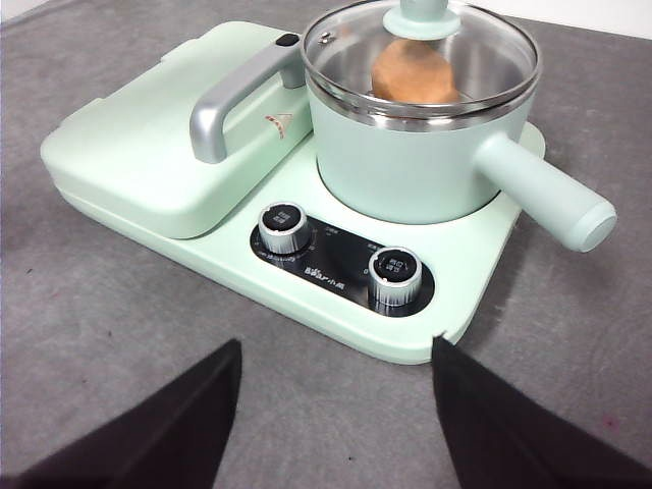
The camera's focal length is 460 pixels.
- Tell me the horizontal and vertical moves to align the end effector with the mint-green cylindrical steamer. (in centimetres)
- right: 4.6 cm and up: 1.5 cm
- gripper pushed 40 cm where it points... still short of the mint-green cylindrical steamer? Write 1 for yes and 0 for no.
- 0
